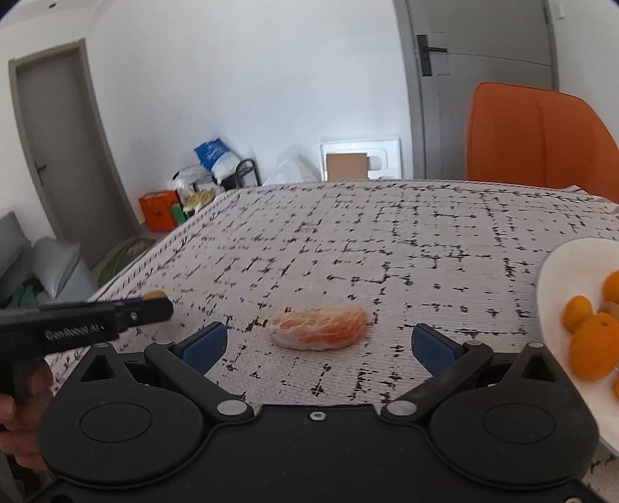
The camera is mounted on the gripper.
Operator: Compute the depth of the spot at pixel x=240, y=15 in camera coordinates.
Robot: approximately 124.4 cm
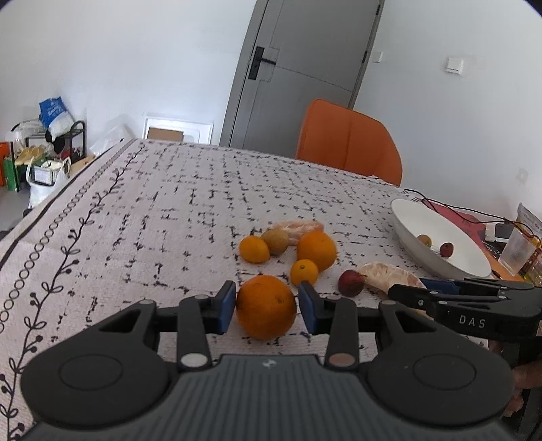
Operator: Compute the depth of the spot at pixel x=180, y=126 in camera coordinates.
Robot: approximately 149.9 cm
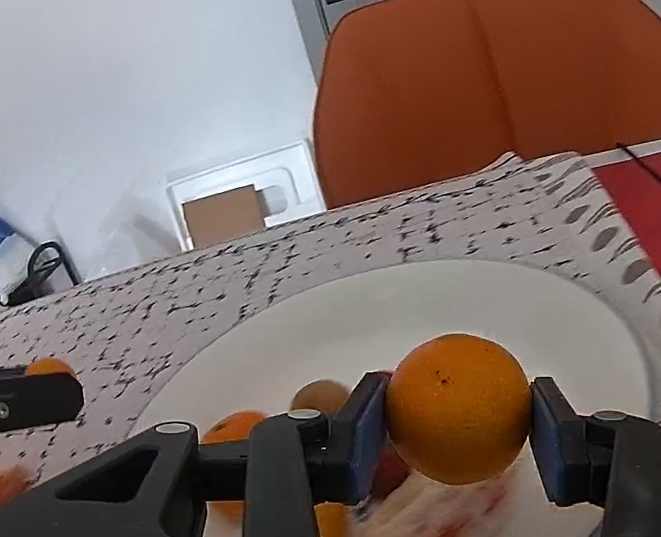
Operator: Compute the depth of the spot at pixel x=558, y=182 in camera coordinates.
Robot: approximately 39.8 cm
